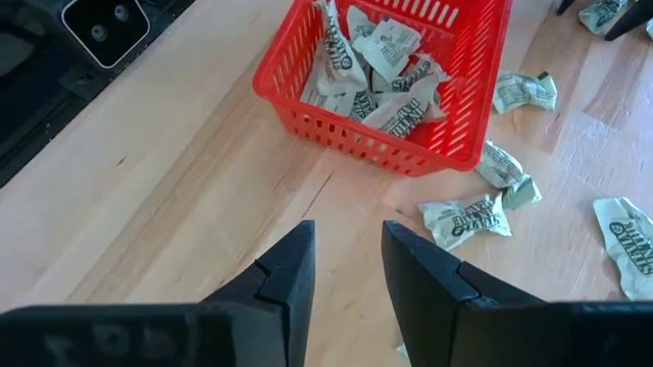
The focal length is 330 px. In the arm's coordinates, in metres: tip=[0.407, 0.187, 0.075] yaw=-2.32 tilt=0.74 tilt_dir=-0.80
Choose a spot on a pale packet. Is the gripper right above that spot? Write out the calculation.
Pale packet: pixel (341, 76)
Spot straight below the gripper: (336, 270)
Gap right in the image ≈ 0.002 m
Gap up in the image ≈ 0.114 m
Image right, in the arm's axes = (cos(yaw), sin(yaw)) = (cos(-2.32), sin(-2.32)) = (-0.681, -0.732)
Image up, in the arm's axes = (-sin(yaw), cos(yaw)) = (0.732, -0.681)
Move = gap right · image right + gap up · image up = 0.002 · (-0.681, -0.732) + 0.114 · (0.732, -0.681) = (0.082, -0.079) m
Goal = tip + move = (0.407, 0.187) + (0.082, -0.079) = (0.489, 0.108) m
Distance to move = √(0.082² + (-0.079)²) = 0.114 m
Lined up (within 0.02 m)? 0.114 ≥ 0.02, so no
